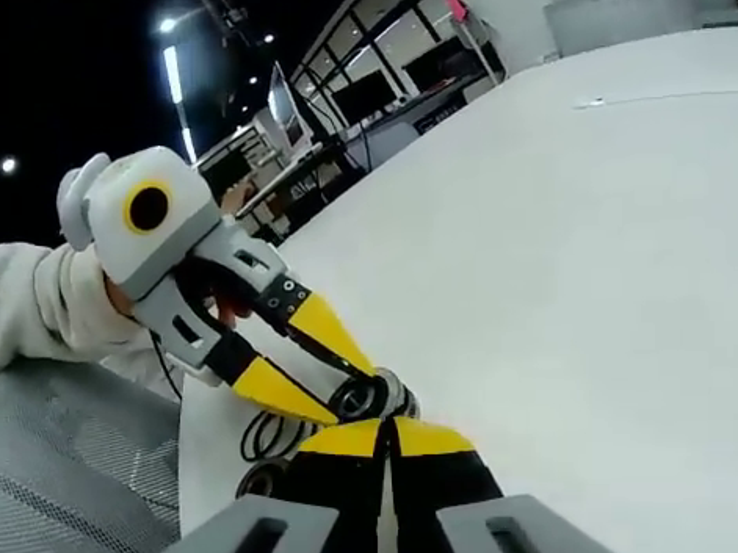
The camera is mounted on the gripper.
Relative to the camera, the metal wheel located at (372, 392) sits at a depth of 0.136 m.
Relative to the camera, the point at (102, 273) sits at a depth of 0.175 m.
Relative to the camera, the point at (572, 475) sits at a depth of 0.076 m.
